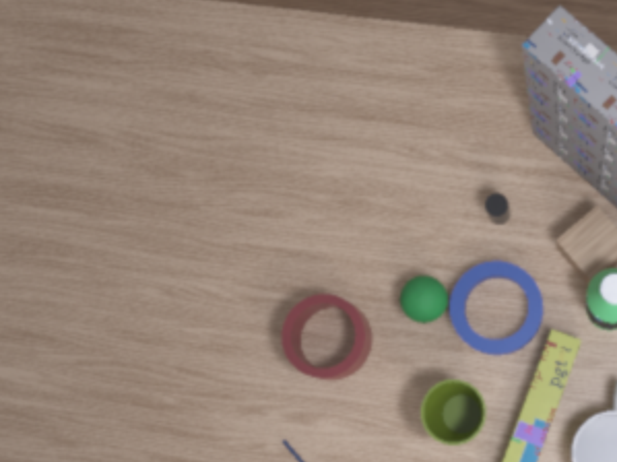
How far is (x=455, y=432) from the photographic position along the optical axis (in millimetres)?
1225

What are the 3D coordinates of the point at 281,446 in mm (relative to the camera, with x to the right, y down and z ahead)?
(-32, 257, 1278)

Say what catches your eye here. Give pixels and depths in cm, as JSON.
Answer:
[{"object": "cube", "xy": [593, 246], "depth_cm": 117.4}, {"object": "box", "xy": [537, 415], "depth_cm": 117.1}]

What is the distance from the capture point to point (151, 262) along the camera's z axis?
1.360 m

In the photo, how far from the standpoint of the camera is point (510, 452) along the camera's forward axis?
1.170 meters

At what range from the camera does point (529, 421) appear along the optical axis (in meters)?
1.172

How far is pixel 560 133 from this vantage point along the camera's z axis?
1.156 metres

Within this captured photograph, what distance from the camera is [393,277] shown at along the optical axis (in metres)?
1.285

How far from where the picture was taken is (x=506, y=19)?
220.4 centimetres

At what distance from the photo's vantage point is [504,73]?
1.300 m
